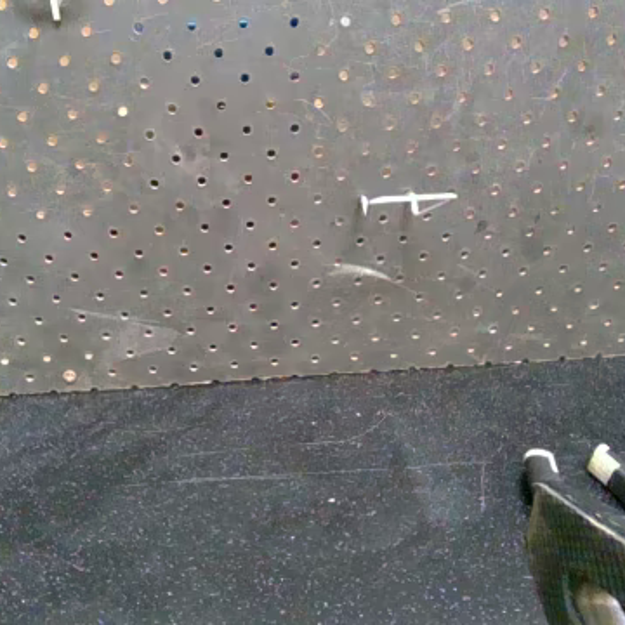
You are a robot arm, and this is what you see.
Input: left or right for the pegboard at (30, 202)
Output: Left
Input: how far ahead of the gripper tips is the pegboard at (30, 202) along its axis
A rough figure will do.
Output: 9 in
